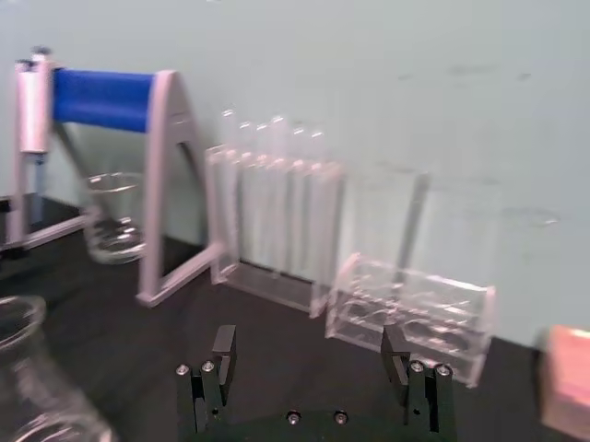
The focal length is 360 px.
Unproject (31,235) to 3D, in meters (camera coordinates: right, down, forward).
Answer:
(-0.422, 0.023, 0.582)

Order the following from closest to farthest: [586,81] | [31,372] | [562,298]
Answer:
[31,372]
[586,81]
[562,298]

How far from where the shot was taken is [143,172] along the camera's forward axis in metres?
0.62

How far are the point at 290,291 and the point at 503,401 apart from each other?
0.26 m

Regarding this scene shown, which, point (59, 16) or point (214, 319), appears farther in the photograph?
point (59, 16)

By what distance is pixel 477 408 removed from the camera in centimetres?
32.7

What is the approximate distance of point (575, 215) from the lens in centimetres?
34.0

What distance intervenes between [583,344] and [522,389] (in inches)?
2.75

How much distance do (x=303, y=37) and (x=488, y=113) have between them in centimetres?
21.0

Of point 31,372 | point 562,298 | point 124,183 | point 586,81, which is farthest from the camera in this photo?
point 124,183

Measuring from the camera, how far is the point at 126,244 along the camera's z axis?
53.9 cm

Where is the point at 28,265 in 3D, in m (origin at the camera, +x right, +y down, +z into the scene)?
(-0.384, 0.065, 0.521)

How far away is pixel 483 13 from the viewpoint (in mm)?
319

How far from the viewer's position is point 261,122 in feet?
1.54

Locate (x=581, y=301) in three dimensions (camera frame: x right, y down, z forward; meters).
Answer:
(0.292, 0.081, 0.364)

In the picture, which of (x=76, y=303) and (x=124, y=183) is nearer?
(x=76, y=303)

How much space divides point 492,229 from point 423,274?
0.09 metres

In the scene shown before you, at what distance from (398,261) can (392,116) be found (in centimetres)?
17.3

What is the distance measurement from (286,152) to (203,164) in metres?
0.13

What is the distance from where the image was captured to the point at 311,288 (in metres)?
0.49

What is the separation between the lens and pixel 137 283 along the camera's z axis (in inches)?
19.41

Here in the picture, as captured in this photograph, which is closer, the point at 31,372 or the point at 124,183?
the point at 31,372

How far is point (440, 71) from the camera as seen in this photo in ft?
1.15
